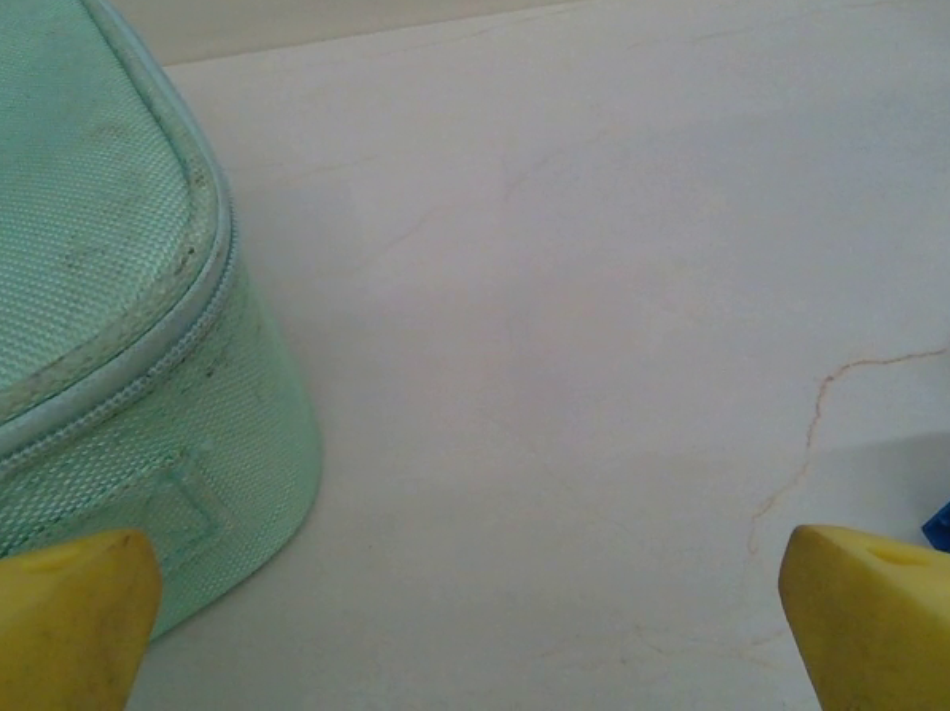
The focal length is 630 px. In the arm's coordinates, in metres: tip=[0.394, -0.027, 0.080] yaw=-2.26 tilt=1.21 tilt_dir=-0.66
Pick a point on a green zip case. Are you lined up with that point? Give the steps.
Green zip case: pixel (89, 298)
Where the gripper would land if it went straight down: (488, 682)
Offset right in the picture: about -0.064 m
Offset up in the picture: about 0.040 m
Picture right, in the arm's axes = (cos(yaw), sin(yaw)) = (cos(-2.26), sin(-2.26)) = (-0.636, -0.772)
Picture up, in the arm's axes = (-sin(yaw), cos(yaw)) = (0.772, -0.636)
Move = offset right * picture right + offset up * picture up = -0.064 * (-0.636, -0.772) + 0.040 * (0.772, -0.636) = (0.072, 0.024) m
Goal = tip + move = (0.394, -0.027) + (0.072, 0.024) = (0.466, -0.003) m
Length of the move = sqrt(0.072^2 + 0.024^2) = 0.076 m
Lined up (within 0.02 m)? 0.076 >= 0.02, so no
